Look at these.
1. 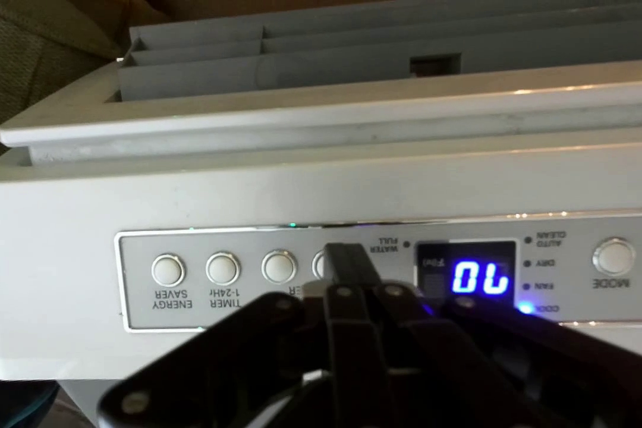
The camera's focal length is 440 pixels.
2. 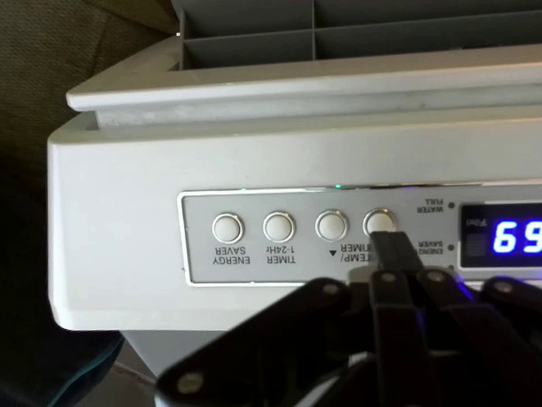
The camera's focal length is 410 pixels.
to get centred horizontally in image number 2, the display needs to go left.
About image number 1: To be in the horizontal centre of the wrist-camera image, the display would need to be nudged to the left.
